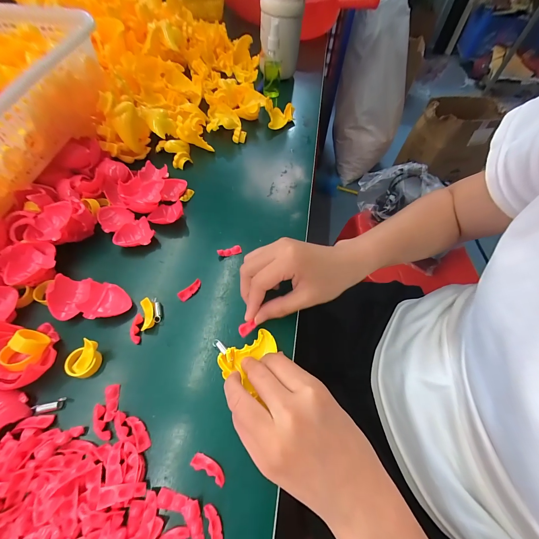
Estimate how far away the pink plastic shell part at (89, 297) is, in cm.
25.0
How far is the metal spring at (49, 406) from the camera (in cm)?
20.7
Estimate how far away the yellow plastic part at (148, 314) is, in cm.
25.5
